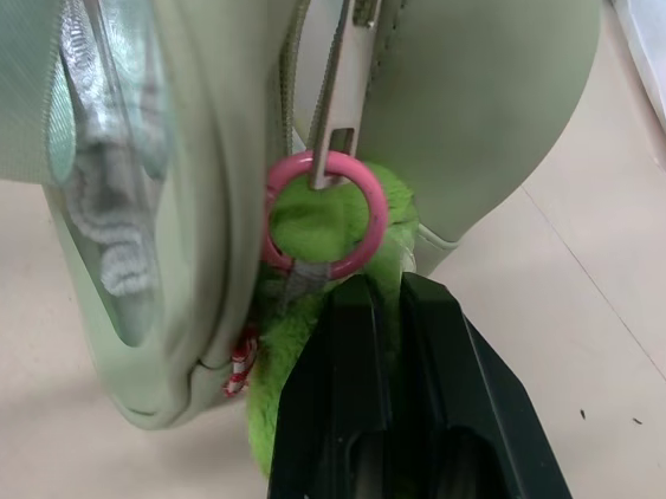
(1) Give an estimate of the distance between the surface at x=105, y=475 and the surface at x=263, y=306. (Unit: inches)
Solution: around 3.8 in
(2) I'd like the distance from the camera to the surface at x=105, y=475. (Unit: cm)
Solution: around 14.3 cm
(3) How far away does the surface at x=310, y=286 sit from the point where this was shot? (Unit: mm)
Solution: around 86 mm
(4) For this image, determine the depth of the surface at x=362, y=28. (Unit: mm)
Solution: around 72 mm
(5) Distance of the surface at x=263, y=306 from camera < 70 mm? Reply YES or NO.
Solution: NO
